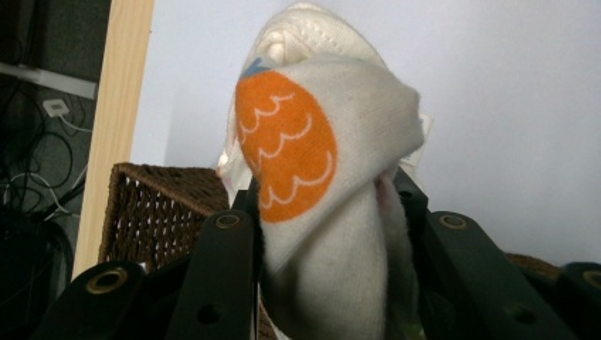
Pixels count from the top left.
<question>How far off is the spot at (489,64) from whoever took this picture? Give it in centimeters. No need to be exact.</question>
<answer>25 centimeters, roughly.</answer>
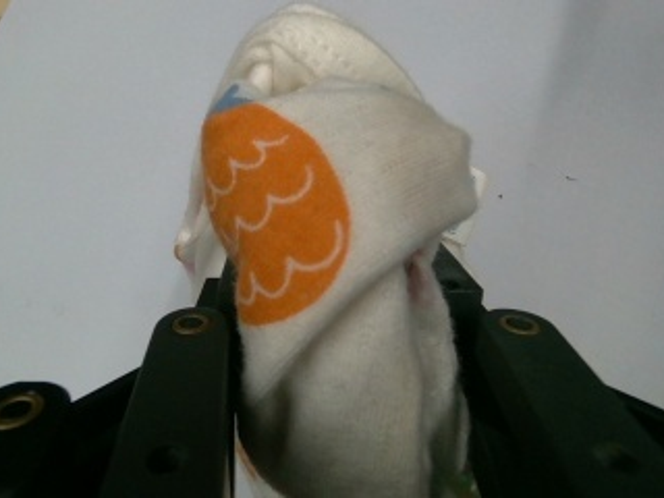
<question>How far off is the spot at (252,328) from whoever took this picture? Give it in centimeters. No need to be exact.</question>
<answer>7 centimeters, roughly.</answer>
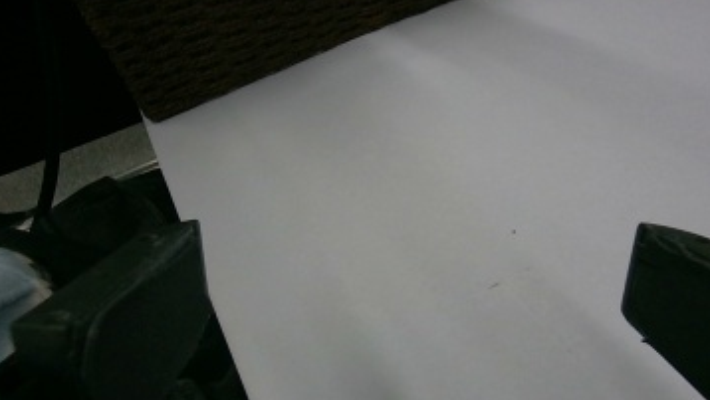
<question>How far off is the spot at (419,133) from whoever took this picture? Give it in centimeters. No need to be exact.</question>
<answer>29 centimeters, roughly.</answer>
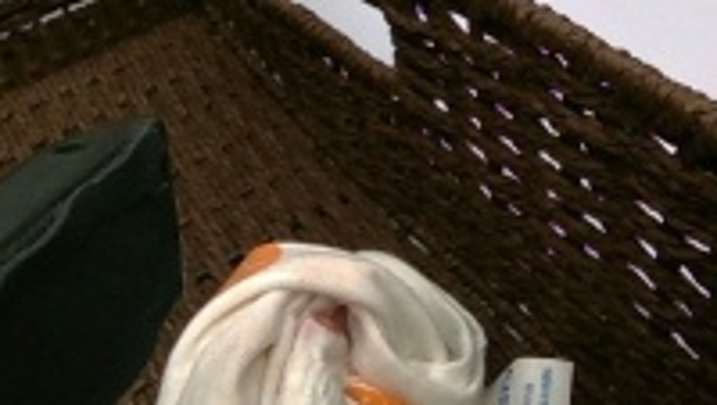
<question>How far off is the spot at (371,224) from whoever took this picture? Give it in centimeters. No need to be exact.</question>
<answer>27 centimeters, roughly.</answer>
